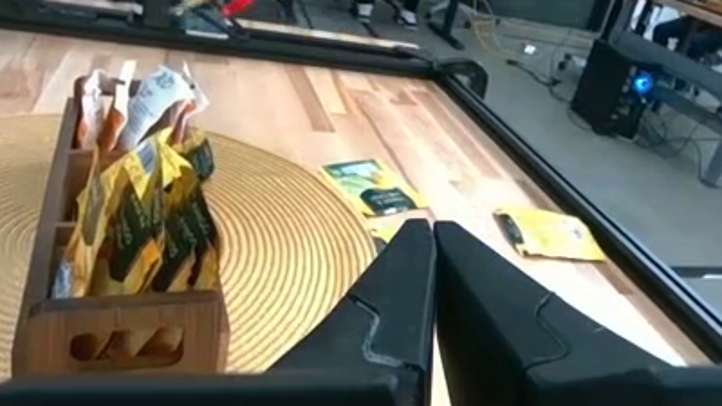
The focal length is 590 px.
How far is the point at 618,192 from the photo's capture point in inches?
108.82

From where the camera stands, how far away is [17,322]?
0.965ft

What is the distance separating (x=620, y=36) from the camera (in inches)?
134.98

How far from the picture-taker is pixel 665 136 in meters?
3.513

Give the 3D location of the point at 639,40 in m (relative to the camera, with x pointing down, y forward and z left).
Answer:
(-0.969, 3.358, -1.672)

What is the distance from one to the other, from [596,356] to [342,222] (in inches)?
14.74

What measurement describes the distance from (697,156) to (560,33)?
1.935 meters

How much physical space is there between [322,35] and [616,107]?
297.2 cm

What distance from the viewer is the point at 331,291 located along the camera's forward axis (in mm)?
362

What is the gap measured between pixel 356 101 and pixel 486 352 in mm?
609

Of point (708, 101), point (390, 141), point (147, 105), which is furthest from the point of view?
point (708, 101)

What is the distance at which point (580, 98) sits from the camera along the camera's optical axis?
11.767 ft

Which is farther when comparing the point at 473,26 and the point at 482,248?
the point at 473,26

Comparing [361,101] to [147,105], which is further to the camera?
[361,101]

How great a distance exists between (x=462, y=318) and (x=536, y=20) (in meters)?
5.158

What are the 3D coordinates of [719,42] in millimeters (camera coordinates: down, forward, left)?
(-903, 3141, -2027)

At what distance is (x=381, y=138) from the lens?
0.591 metres

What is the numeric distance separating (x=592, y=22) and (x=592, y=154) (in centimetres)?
213.4

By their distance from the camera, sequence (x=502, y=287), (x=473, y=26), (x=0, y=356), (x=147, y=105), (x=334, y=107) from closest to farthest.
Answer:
(x=502, y=287), (x=0, y=356), (x=147, y=105), (x=334, y=107), (x=473, y=26)

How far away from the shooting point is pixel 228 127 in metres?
0.540

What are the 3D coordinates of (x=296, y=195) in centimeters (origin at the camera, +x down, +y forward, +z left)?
(-0.6, 45.5, 4.9)

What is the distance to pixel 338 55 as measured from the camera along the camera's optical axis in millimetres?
770

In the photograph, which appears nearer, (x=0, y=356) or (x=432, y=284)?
(x=432, y=284)
